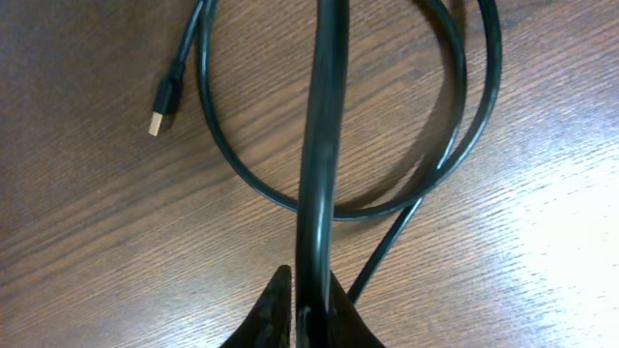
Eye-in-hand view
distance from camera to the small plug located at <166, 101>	6.5 in
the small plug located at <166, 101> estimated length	1.6 in
